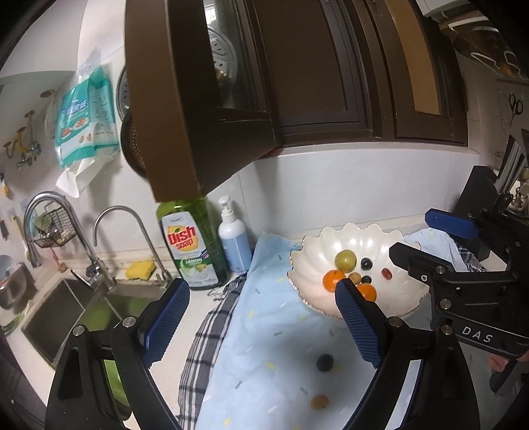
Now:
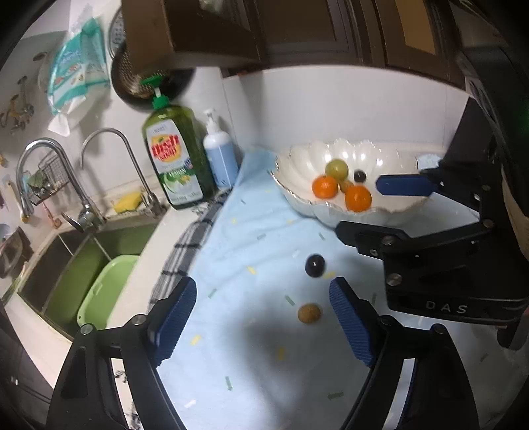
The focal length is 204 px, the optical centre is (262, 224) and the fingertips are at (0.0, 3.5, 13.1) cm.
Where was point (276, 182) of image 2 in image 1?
[290, 281]
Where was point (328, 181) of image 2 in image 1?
[338, 277]
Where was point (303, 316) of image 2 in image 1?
[314, 405]
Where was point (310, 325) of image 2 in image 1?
[320, 409]
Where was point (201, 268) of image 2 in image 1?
[225, 361]
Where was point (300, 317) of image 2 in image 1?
[312, 405]
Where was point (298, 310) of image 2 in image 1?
[311, 400]
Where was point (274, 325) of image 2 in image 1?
[291, 411]
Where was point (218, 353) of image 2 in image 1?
out of view
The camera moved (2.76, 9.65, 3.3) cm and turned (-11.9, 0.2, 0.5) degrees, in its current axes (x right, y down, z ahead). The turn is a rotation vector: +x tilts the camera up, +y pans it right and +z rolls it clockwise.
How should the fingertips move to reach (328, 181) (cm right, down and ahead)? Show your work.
In image 1: (338, 277)
Lens distortion: too large to triangulate
Estimated depth: about 33.0 cm
Right of the camera: about 11.4 cm
Down from the camera: about -7.5 cm
From the fingertips = (right, down, depth) - fingertips = (11.4, -7.5, 33.0) - (0.0, 3.5, 13.1) = (11.4, -11.0, 19.9) cm
Between the fingers? no
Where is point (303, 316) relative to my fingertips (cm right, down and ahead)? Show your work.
In image 1: (314, 405)
Lens distortion: too large to triangulate
Estimated depth: about 18.6 cm
Right of the camera: about 4.1 cm
Down from the camera: about 9.2 cm
From the fingertips = (right, down, depth) - fingertips = (4.1, 9.2, 18.6) - (0.0, 3.5, 13.1) = (4.1, 5.7, 5.5) cm
Between the fingers? no
